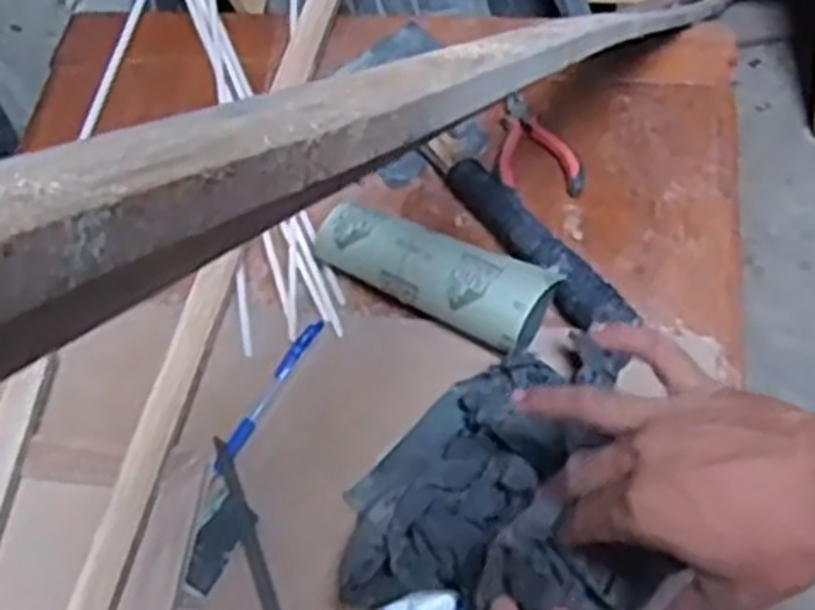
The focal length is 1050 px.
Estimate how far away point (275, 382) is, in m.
0.727
